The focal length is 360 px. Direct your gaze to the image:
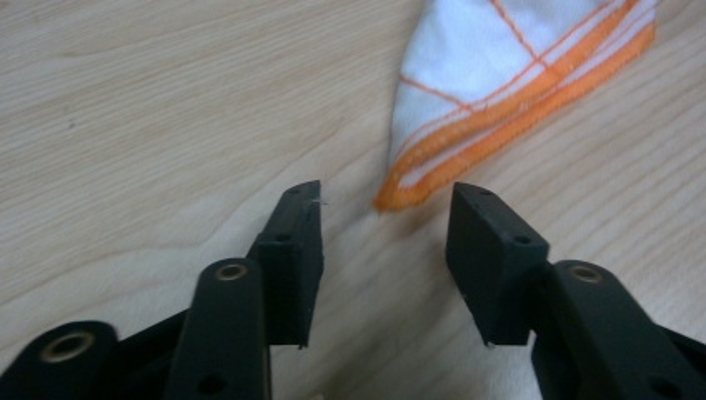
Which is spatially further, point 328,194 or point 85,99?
point 85,99

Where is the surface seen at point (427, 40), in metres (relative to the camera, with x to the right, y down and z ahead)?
(0.028, -0.060, 0.135)

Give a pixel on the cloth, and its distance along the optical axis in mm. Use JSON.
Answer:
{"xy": [515, 92], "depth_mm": 131}

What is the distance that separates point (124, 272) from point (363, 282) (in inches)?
2.91

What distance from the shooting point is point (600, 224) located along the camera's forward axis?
11.4cm

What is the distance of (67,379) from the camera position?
49mm

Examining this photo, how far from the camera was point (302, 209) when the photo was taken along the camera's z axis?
0.279ft

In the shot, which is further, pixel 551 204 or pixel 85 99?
pixel 85 99

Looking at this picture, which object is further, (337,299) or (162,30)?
(162,30)

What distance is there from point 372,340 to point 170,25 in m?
0.157

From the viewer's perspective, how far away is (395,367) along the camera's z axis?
0.319 ft

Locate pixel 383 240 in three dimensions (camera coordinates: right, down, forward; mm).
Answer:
(10, 13, 113)

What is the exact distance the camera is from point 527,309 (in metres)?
0.072

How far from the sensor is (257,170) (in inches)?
4.94

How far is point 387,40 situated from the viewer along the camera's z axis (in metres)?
0.152

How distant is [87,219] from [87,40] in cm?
9.0

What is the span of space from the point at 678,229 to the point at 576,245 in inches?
1.31

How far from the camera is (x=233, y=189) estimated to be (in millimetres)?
123
